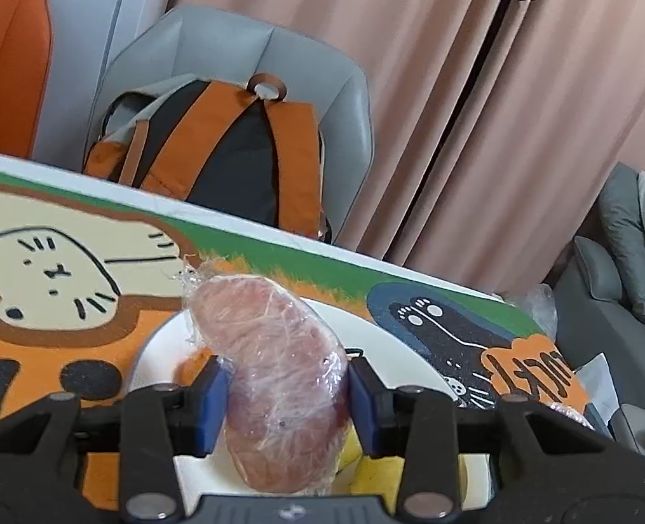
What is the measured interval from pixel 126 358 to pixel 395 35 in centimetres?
136.6

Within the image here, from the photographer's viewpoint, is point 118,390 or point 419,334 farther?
point 419,334

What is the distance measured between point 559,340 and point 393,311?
171.9cm

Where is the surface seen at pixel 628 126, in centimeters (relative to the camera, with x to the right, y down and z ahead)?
(130.1, -55.9, 162.8)

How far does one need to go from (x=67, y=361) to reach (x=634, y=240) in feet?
6.938

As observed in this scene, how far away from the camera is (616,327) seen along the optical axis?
5.106 feet

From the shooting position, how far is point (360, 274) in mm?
465

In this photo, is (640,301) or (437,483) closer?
(437,483)

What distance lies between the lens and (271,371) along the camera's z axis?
0.140 m

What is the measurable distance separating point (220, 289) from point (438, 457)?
0.109 meters

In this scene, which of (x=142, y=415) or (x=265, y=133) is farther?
(x=265, y=133)

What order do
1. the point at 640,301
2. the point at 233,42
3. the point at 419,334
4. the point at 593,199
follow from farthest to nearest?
the point at 593,199 → the point at 640,301 → the point at 233,42 → the point at 419,334

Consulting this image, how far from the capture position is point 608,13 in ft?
4.358

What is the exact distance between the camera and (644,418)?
0.990m

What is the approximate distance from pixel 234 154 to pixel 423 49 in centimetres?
100.0

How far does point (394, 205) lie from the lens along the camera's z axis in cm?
165.5

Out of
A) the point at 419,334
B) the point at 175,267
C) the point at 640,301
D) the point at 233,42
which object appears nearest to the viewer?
the point at 175,267

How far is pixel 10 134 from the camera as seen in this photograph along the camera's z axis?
2.463 ft

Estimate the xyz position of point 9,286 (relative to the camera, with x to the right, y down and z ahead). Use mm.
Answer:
(-208, 18, 266)

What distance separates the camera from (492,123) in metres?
1.512

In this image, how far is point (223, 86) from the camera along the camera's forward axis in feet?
2.293

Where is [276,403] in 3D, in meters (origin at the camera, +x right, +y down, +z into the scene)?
(-0.013, 0.041, 0.133)

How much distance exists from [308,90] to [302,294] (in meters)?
0.486
